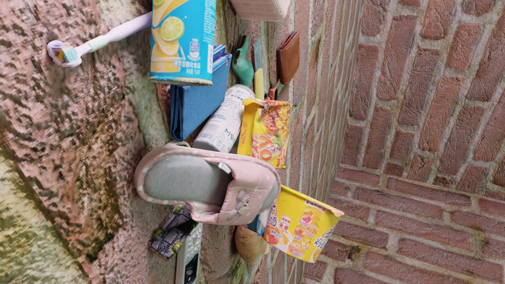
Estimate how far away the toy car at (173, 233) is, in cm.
55.1
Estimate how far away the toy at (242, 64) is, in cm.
67.1
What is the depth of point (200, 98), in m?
0.509
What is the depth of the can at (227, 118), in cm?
61.5
